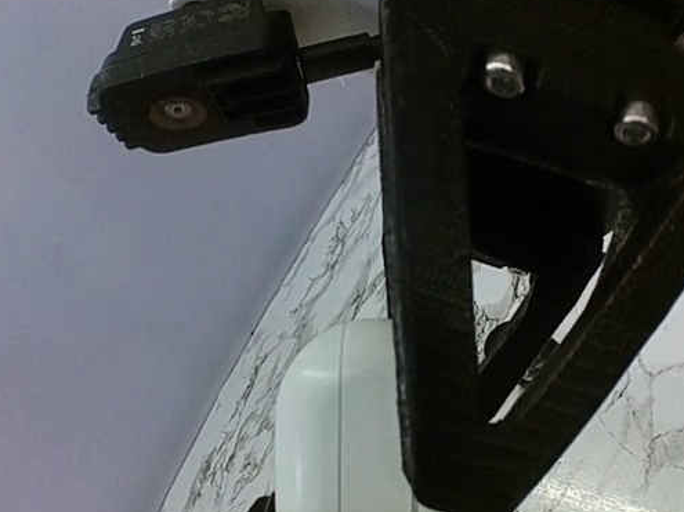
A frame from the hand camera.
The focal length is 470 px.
[INFO] viewer distance to the point at [207, 3]: 99 millimeters
[INFO] viewer distance to the point at [141, 358]: 595 millimeters
[INFO] viewer distance to the point at [386, 489]: 73 millimeters
